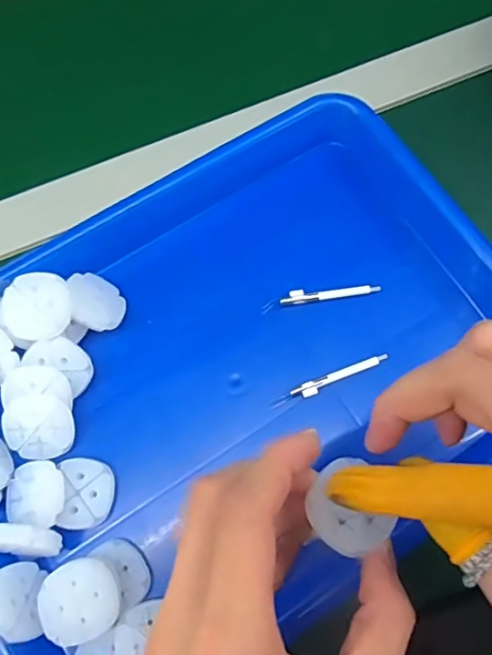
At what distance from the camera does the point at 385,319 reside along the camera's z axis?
1.038 ft

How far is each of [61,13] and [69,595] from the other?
778 mm

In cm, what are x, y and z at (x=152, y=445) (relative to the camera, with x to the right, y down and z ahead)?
(-5.1, 6.6, 30.1)

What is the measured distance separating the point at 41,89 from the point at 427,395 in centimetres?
80.7

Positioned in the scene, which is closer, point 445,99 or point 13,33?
point 445,99

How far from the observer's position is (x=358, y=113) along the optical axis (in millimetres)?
341

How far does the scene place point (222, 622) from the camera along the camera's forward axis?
156 mm

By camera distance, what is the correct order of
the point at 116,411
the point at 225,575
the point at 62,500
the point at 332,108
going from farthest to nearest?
the point at 332,108 > the point at 116,411 > the point at 62,500 > the point at 225,575

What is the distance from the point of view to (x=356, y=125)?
340mm

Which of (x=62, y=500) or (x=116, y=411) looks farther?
(x=116, y=411)

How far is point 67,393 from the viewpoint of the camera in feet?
0.967

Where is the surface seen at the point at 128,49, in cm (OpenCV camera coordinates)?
(-16.8, -40.3, 81.8)

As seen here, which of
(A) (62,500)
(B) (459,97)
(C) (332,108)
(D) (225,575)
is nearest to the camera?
(D) (225,575)

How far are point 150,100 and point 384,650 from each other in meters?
0.842

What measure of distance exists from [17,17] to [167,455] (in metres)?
0.725

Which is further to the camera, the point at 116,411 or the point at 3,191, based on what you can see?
the point at 3,191

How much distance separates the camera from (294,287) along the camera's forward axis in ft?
1.066

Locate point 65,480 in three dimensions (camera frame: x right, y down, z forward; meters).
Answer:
(-0.093, 0.081, 0.284)

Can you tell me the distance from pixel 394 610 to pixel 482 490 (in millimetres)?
59

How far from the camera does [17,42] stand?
0.778 metres

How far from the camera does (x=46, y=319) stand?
0.962ft

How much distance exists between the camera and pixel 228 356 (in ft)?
1.035

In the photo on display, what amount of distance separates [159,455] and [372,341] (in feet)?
0.454
